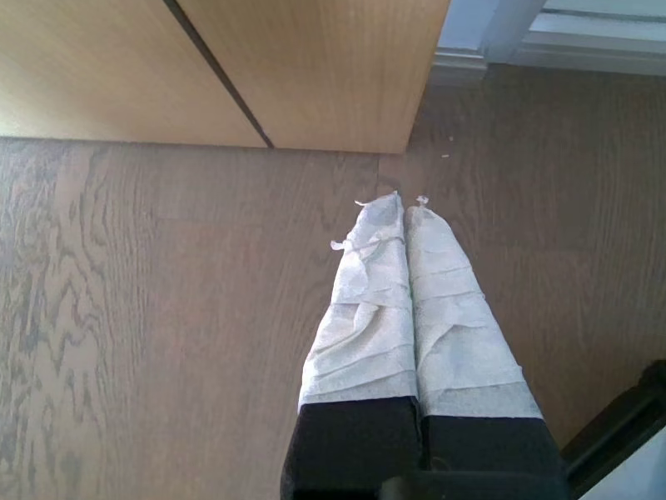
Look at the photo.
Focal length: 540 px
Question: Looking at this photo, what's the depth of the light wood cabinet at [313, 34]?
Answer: Estimated at 335 mm.

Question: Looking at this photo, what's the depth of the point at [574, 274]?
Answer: Estimated at 625 mm.

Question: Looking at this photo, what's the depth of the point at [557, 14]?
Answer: Estimated at 576 mm.

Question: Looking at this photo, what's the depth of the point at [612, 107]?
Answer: Estimated at 630 mm.

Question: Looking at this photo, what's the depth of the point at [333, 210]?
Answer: Estimated at 644 mm.

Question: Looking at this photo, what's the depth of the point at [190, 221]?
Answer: Estimated at 654 mm.

